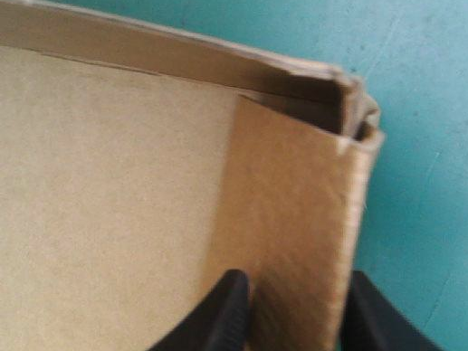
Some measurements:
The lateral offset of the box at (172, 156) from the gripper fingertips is 5.4cm to the left.
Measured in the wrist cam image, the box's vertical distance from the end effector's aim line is 1.4cm up.
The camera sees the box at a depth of 20.1cm.
